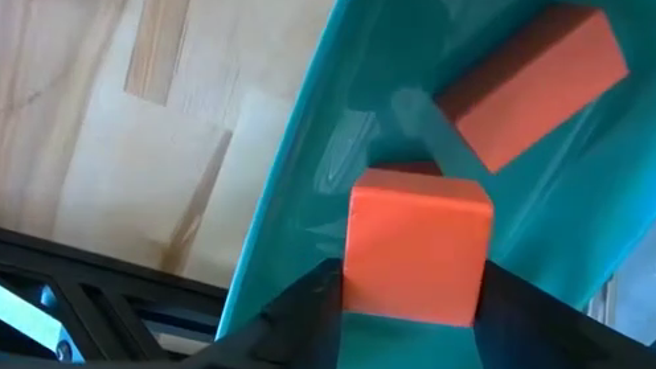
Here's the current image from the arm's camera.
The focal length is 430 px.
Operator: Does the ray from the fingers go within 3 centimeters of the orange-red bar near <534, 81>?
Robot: nope
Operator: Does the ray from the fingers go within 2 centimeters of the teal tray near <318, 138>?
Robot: nope
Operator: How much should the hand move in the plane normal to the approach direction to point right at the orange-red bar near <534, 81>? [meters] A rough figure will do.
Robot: right: 0.05 meters / up: 0.05 meters
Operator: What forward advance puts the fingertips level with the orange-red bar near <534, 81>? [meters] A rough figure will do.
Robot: 0.06 meters
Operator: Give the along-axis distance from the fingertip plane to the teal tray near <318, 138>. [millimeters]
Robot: 84 millimeters
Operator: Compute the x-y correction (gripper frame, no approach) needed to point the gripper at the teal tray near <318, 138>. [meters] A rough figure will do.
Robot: left: 0.03 meters / up: 0.02 meters
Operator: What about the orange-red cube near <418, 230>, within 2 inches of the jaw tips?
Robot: yep
